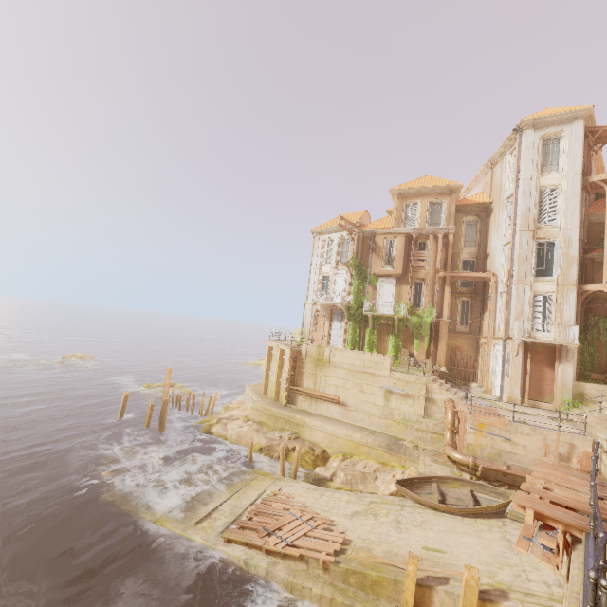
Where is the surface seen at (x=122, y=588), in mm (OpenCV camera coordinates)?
(-7074, 11159, 11883)

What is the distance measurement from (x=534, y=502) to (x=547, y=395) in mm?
18079

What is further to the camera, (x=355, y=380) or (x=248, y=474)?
(x=355, y=380)

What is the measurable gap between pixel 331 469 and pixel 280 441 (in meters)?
4.39

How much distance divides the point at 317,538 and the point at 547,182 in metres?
26.8

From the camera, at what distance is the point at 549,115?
70.8 ft

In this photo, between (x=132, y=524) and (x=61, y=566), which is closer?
(x=61, y=566)

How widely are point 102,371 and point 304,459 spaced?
4231cm

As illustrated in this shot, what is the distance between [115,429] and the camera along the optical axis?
27.2m

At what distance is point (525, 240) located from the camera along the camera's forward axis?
2175cm

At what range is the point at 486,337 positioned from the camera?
83.0 feet

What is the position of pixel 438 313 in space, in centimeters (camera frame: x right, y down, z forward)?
(1213, 89, 2723)

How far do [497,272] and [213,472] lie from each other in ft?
86.4

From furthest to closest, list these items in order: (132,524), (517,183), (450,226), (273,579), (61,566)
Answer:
(450,226)
(517,183)
(132,524)
(61,566)
(273,579)

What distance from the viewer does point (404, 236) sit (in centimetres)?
2861

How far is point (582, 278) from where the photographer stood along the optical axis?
22578 mm

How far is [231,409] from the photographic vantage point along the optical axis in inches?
1208

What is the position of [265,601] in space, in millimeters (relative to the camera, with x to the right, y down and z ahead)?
(-1482, 11510, 11711)

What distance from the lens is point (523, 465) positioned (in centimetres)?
1584

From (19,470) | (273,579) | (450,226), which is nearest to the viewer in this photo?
(273,579)

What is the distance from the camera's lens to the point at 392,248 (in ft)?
96.4

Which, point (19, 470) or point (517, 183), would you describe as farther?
point (517, 183)

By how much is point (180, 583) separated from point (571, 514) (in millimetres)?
13930
